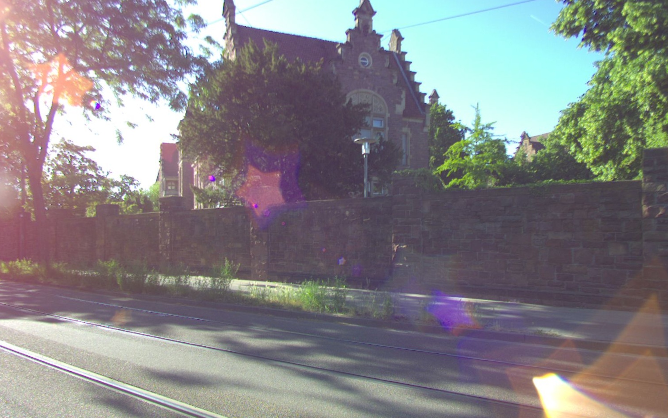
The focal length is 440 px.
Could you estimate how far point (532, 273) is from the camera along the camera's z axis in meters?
9.14

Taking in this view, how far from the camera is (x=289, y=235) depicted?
41.7 ft

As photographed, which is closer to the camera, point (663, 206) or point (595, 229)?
point (663, 206)

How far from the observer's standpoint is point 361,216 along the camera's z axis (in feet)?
37.5

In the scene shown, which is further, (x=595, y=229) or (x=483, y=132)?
(x=483, y=132)

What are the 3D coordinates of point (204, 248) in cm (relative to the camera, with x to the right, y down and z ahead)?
(-444, 131, 1477)

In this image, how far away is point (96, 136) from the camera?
64.7 ft

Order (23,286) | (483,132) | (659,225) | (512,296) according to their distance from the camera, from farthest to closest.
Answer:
(483,132) → (23,286) → (512,296) → (659,225)

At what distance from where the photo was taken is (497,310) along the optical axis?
835 cm

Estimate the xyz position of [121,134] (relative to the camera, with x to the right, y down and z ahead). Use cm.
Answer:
(-954, -326, 1933)

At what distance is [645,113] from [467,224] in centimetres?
863

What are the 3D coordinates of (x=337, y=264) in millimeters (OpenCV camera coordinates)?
(76, 1426, 11710)

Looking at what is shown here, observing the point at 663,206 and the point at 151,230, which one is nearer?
the point at 663,206

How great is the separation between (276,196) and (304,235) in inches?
70.8

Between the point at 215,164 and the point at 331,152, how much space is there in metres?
5.86

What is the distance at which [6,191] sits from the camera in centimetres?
5514

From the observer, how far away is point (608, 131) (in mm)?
15296

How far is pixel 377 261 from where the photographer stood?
11076mm

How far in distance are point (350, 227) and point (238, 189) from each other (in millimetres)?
14075

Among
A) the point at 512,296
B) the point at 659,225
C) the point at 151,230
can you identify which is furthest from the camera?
the point at 151,230

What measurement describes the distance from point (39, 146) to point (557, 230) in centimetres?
1522

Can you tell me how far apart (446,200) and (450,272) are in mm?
1547

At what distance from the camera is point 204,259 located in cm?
1475
